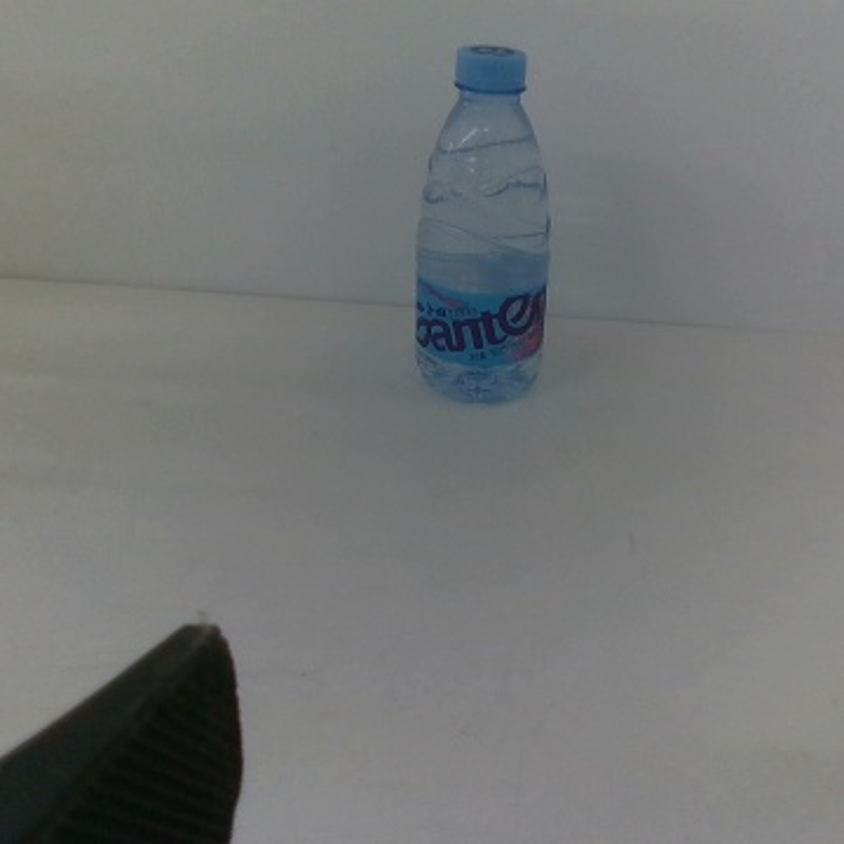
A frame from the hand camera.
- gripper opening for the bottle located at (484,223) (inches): 2.5
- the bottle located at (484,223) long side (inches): 6.6
